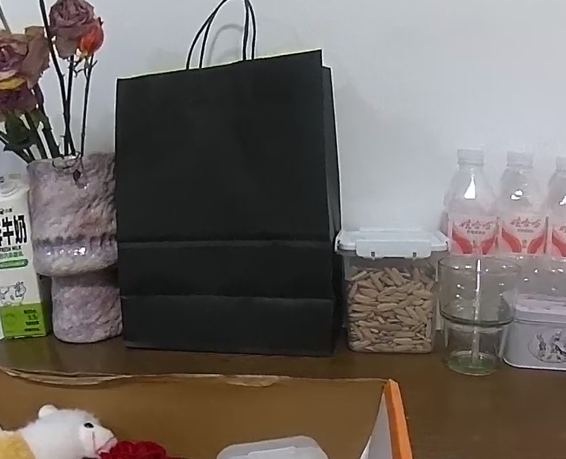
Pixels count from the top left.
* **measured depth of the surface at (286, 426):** 0.308 meters.
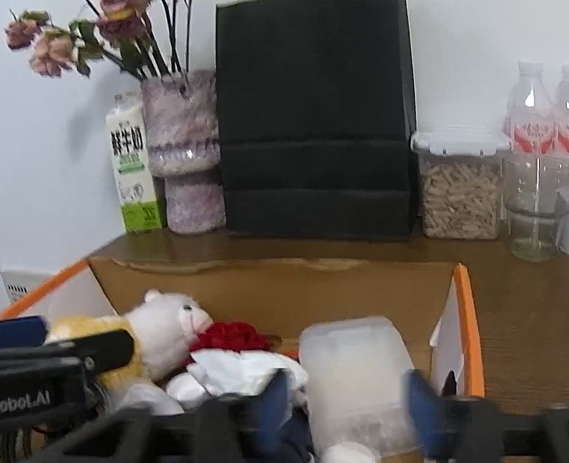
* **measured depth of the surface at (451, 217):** 0.482 meters.
